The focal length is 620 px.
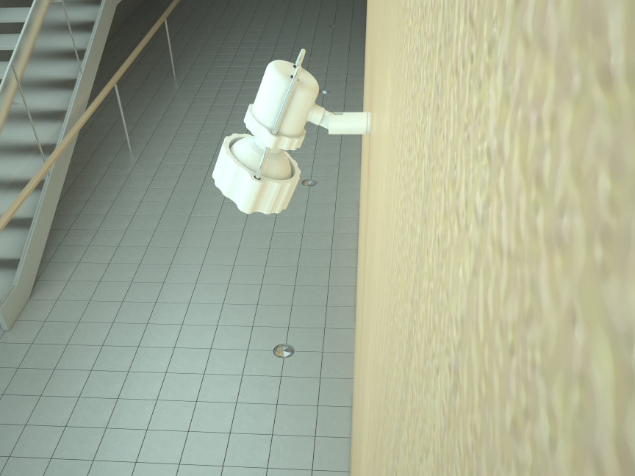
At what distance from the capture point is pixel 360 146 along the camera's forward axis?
8772 mm

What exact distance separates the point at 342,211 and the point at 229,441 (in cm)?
353

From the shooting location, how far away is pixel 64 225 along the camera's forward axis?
23.6ft

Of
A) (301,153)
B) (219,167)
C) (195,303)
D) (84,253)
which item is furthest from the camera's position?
(301,153)

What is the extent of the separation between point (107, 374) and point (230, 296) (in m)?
1.43

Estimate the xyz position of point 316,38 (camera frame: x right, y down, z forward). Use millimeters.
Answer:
(-38, -3383, 12649)

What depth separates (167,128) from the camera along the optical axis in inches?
371

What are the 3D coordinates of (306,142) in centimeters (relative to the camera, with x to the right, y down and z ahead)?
(-16, -119, 893)

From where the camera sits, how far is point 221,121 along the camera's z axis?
959 cm

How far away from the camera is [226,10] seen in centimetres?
1437

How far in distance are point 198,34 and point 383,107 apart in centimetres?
1333

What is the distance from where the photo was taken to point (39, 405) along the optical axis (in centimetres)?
477

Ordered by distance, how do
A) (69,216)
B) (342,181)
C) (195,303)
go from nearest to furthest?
(195,303) < (69,216) < (342,181)

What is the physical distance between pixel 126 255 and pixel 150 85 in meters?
4.92

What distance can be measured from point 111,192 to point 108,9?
2302mm

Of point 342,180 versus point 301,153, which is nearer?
point 342,180

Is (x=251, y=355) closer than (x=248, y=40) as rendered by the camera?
Yes

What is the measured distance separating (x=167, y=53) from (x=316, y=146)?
15.3ft

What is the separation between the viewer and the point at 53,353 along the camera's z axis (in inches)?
210

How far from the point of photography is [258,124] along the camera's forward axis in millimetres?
883

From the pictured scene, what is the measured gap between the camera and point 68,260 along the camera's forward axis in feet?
21.7

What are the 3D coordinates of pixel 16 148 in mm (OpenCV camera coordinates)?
(-2764, -792, 6137)

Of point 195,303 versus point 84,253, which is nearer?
point 195,303
